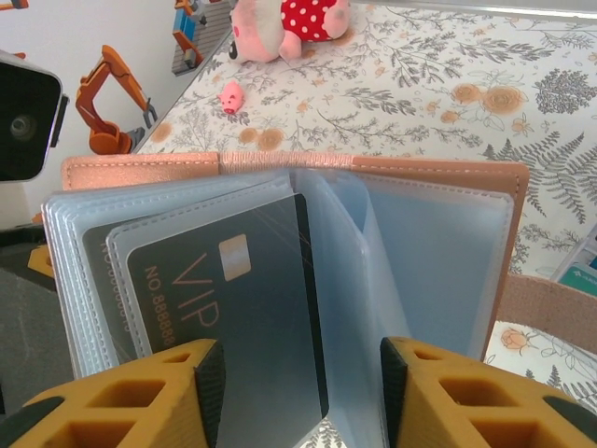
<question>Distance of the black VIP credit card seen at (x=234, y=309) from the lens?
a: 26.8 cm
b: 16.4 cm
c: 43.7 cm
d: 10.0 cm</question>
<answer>d</answer>
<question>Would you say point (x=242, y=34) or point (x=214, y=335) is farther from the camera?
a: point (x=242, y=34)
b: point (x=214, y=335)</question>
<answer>a</answer>
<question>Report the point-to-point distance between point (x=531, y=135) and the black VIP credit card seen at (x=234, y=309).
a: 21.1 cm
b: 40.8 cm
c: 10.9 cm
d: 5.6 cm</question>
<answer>b</answer>
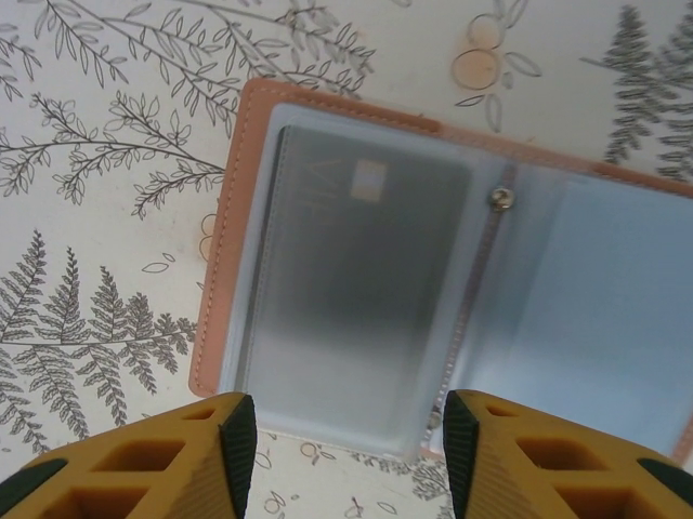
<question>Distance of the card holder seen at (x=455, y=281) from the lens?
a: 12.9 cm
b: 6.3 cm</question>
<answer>a</answer>
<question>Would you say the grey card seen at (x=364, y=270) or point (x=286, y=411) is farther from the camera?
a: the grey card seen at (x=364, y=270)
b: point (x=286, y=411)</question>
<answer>b</answer>
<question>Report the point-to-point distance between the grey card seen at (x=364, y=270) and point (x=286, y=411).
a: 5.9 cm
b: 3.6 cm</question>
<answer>a</answer>
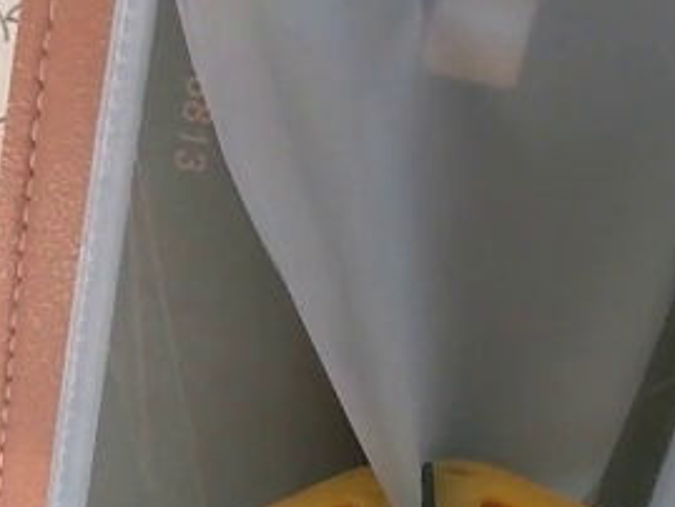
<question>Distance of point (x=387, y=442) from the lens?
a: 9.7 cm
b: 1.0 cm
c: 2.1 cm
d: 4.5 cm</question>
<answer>a</answer>
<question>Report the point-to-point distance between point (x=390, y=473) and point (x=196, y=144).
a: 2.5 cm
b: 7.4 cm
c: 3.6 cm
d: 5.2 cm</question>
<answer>c</answer>
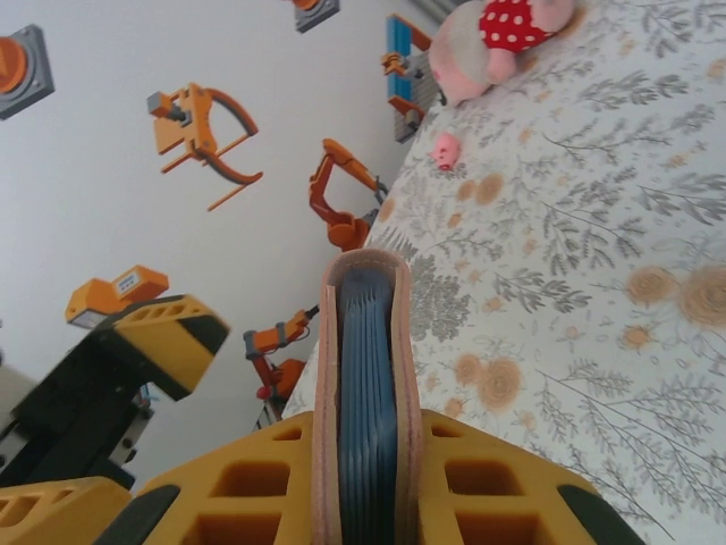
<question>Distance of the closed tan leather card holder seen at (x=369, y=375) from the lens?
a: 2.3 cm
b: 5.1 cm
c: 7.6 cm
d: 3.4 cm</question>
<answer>c</answer>
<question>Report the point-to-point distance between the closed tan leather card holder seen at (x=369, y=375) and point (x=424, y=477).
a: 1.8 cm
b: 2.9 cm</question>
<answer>a</answer>
